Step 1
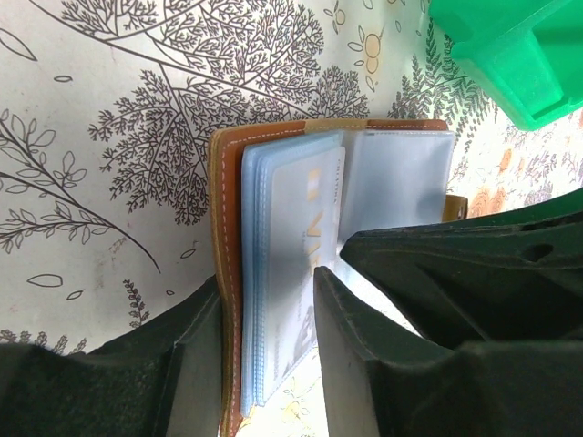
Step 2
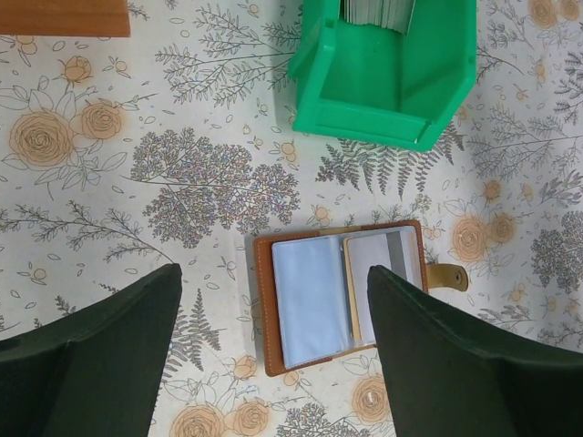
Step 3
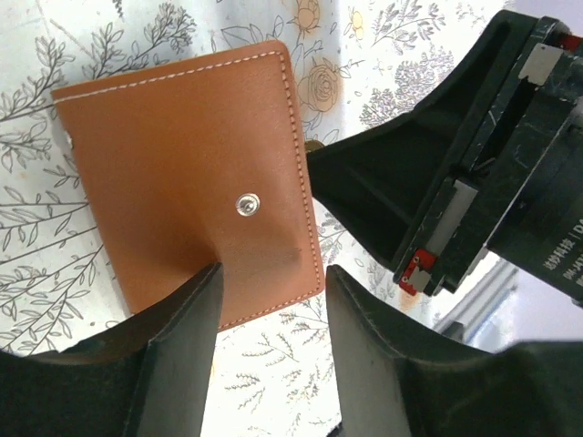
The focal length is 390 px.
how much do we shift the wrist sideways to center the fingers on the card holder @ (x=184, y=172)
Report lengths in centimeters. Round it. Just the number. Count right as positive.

-3

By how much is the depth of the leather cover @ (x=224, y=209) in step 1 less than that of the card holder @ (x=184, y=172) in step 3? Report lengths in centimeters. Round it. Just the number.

2

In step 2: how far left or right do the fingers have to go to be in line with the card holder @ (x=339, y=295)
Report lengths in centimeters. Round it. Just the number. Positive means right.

+5

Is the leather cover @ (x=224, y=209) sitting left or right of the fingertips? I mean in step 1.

left

